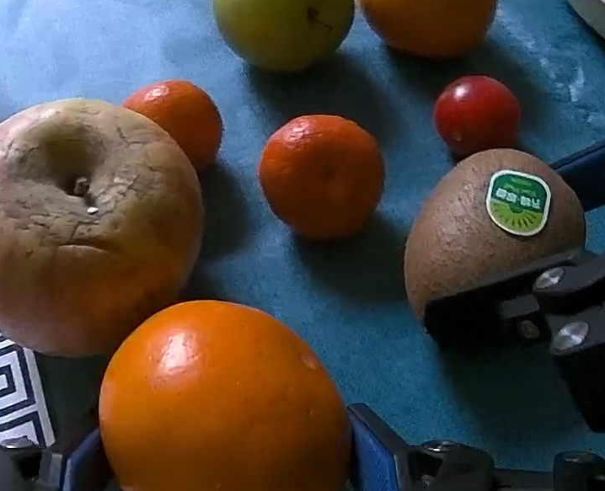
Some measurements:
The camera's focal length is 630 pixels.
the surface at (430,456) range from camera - 10.4 centimeters
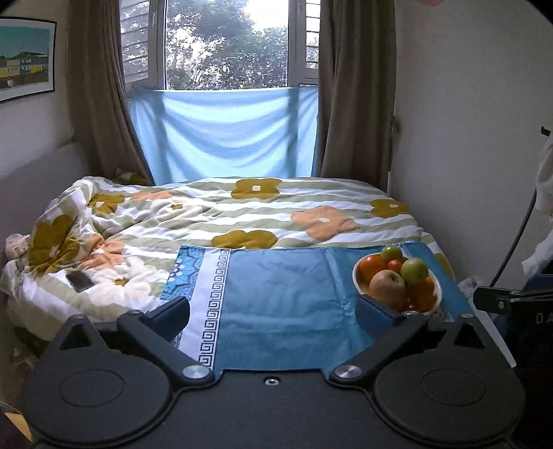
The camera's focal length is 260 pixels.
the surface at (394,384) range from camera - 5.3 centimeters
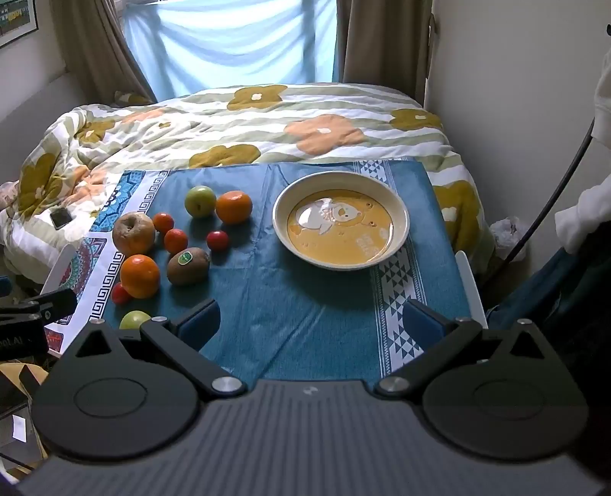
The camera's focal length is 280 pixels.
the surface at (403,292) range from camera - 35.8 centimeters
